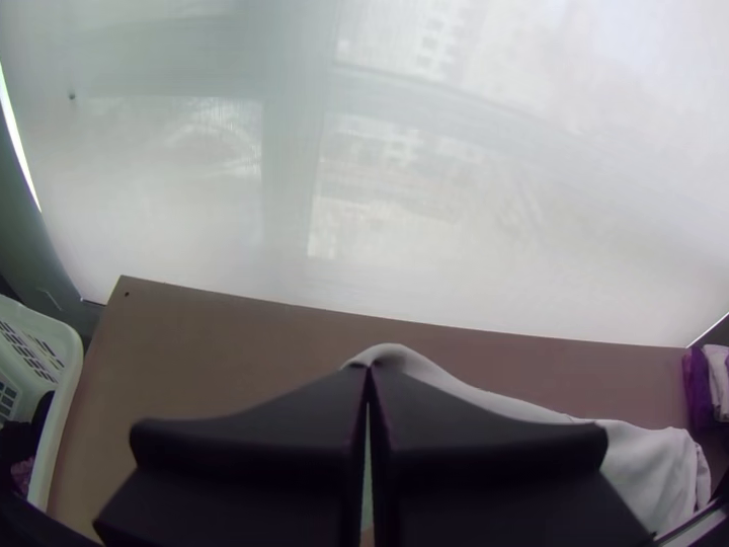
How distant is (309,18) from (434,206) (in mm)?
339

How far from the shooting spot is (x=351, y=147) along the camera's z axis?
0.473 meters

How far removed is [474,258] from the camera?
2.021 feet

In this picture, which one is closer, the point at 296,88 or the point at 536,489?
the point at 536,489

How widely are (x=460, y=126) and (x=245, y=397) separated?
0.438 metres

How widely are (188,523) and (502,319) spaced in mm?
771

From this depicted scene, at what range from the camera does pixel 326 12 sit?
32.2 centimetres

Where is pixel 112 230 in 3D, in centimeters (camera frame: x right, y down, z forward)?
(-49.4, -8.7, 55.3)

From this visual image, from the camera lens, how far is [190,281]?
64.9cm

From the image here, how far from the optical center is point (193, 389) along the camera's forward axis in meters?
0.312

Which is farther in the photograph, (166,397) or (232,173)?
(232,173)

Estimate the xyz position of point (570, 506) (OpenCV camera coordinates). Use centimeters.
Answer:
(2.8, 3.1, 3.3)

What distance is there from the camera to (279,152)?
471mm

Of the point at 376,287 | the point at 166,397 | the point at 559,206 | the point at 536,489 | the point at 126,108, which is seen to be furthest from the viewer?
the point at 376,287

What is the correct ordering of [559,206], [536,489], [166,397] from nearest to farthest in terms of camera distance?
1. [536,489]
2. [166,397]
3. [559,206]

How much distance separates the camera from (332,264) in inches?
24.81

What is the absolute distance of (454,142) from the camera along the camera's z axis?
46.8cm

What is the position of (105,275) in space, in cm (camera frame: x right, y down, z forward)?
(-60.4, 0.0, 65.2)

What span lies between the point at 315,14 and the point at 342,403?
42.1cm

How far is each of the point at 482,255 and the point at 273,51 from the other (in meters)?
0.477

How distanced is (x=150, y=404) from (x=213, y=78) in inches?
15.58

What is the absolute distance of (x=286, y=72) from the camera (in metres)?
0.383

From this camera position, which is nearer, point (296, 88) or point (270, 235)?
point (296, 88)
